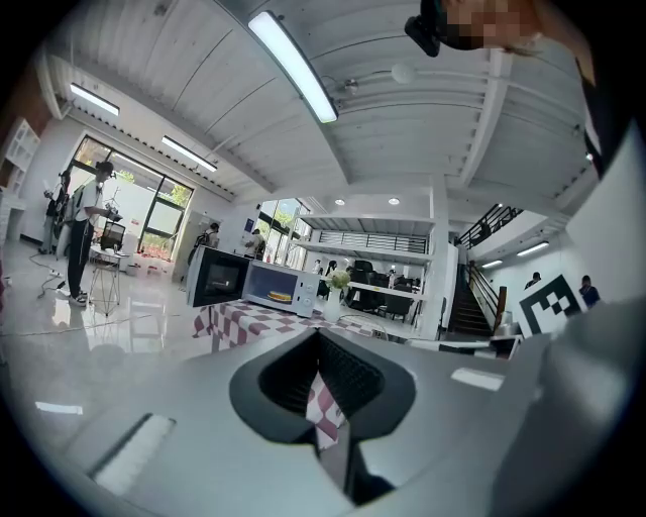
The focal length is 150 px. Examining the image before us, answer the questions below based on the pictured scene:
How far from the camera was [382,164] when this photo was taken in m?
2.13

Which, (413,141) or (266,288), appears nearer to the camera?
(266,288)

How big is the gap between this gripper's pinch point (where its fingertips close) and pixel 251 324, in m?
0.55

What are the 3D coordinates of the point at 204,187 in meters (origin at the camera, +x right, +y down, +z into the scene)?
(-3.121, -1.857, 3.360)

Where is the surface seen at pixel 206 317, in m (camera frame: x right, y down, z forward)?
(-0.649, 0.357, 0.724)

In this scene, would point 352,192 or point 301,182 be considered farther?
point 301,182

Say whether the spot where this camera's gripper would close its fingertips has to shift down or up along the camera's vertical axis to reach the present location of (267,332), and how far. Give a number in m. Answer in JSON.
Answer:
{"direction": "down", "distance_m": 0.231}

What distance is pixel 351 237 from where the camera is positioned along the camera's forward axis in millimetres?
2466

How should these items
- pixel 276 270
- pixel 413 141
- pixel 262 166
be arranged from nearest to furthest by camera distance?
pixel 276 270 → pixel 413 141 → pixel 262 166

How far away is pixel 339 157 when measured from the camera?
209.1cm

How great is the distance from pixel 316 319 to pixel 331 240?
1.94 meters

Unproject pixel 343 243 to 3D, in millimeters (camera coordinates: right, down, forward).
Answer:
(404, -197, 2520)

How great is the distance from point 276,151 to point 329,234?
1.75 metres

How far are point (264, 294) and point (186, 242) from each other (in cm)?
377.7

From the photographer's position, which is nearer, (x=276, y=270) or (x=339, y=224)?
(x=276, y=270)

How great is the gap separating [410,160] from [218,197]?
4671 millimetres

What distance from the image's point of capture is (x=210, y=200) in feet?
11.77

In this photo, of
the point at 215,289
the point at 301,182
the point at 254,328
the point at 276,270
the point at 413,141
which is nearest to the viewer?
the point at 254,328

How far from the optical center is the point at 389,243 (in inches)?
85.60

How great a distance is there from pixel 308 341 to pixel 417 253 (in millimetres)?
1732

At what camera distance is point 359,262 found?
2.38 meters

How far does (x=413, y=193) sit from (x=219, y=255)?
2752 mm

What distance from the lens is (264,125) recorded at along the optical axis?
1.75 metres

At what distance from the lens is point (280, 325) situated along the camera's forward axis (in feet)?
1.99

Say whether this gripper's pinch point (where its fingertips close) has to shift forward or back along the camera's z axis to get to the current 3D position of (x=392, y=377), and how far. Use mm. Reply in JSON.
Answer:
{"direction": "back", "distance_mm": 61}

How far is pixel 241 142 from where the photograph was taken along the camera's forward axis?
212.2 centimetres

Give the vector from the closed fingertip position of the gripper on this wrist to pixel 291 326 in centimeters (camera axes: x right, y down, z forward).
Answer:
(-13.3, 26.2, 52.3)
